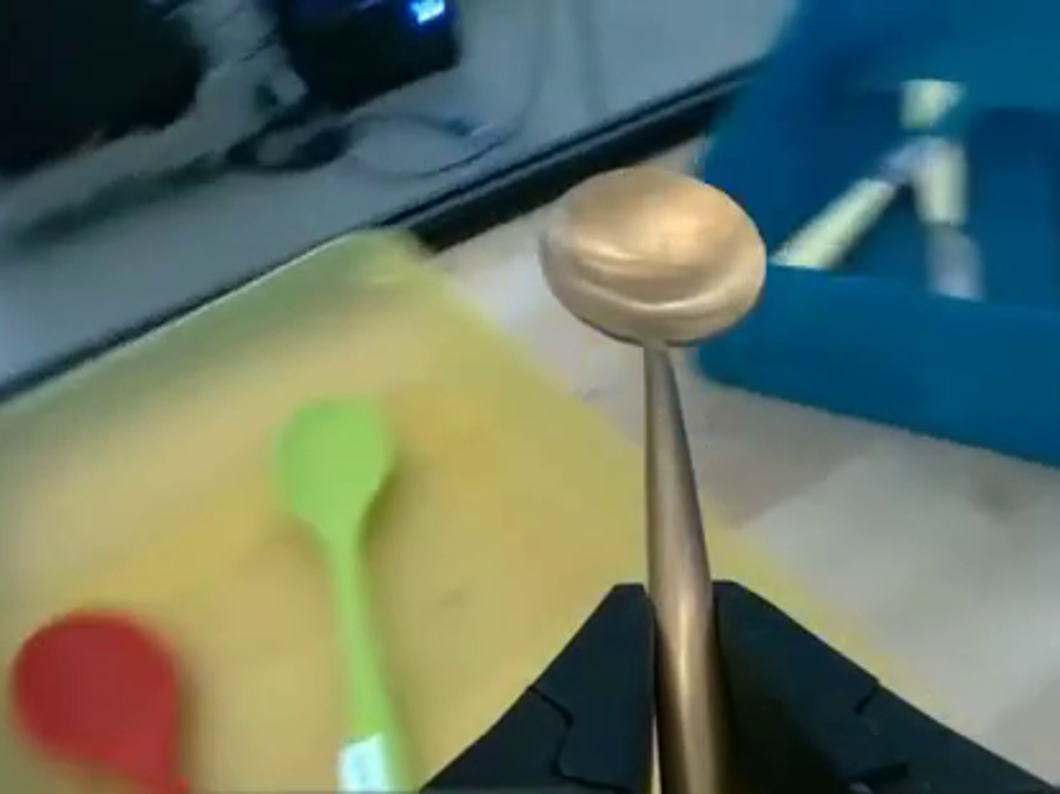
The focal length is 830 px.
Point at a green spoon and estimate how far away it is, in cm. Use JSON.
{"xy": [335, 458], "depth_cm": 28.5}
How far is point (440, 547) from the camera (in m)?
0.280
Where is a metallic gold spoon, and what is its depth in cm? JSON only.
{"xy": [652, 246], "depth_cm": 14.1}
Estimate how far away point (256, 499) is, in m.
0.301
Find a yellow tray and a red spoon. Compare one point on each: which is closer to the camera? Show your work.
Yellow tray: pixel (90, 499), depth ≈ 29.6 cm
Red spoon: pixel (98, 675), depth ≈ 24.4 cm
Compare the depths: 24.4 < 29.6
Answer: red spoon
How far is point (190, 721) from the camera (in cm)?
25.0
